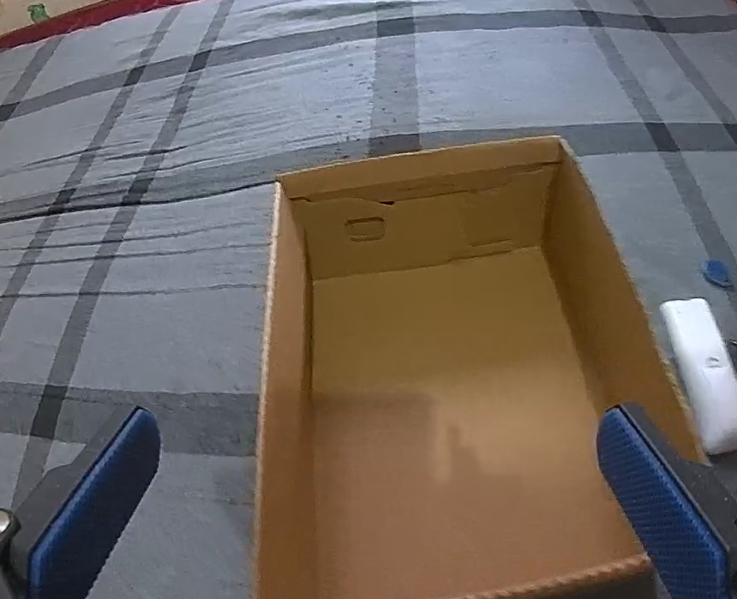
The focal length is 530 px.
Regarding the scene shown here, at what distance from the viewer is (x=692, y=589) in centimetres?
6.5

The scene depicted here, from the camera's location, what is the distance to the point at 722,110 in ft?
1.741

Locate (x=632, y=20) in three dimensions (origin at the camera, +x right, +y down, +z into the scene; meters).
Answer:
(0.416, -0.429, 0.671)

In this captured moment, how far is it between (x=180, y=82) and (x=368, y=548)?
2.231 ft

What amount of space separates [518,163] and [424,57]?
0.365m

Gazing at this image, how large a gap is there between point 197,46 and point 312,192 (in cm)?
55.2

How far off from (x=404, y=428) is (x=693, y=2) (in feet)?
2.878

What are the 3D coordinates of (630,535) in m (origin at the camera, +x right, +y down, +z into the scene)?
(0.171, 0.159, 0.294)

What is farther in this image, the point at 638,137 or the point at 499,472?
the point at 638,137

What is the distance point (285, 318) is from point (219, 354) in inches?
5.07

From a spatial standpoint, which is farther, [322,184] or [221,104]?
[221,104]

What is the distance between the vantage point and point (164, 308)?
0.465 meters

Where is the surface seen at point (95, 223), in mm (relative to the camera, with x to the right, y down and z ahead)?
(-317, -83, 553)

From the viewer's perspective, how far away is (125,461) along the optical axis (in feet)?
0.315

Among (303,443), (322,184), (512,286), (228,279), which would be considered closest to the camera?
(303,443)

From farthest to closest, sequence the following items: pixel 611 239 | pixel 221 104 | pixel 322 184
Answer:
pixel 221 104, pixel 322 184, pixel 611 239

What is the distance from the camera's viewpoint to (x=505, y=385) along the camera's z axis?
14.78 inches

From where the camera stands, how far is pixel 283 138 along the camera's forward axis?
1.946 ft

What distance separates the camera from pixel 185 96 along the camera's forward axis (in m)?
0.686

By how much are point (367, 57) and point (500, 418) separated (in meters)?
0.530

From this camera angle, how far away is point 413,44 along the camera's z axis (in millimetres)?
681

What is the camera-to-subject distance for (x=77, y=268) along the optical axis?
0.509 m

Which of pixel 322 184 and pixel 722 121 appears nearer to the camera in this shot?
pixel 322 184
